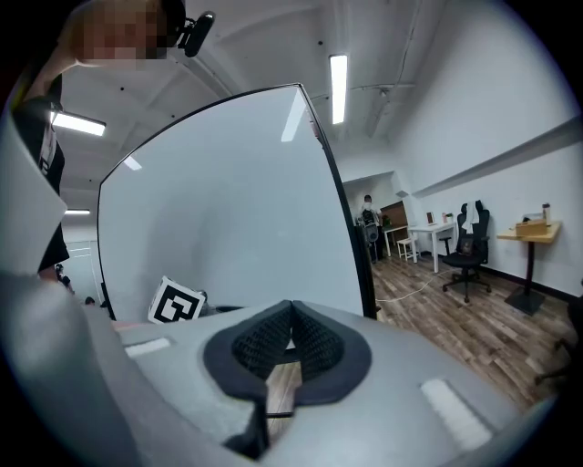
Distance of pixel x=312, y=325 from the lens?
Its depth is about 8.0 cm.

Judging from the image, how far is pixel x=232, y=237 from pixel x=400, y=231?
Just about 461.2 cm.

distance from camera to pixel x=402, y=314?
Pixel x=402, y=314 sits about 124.7 cm away.

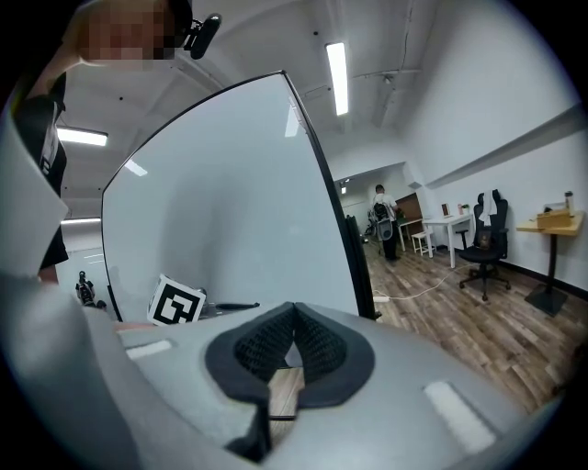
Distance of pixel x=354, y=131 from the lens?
Its depth is about 268.8 cm.

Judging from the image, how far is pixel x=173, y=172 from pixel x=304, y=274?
Just about 51.6 cm.

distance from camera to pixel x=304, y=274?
Pixel x=304, y=274 sits about 32.1 cm away.

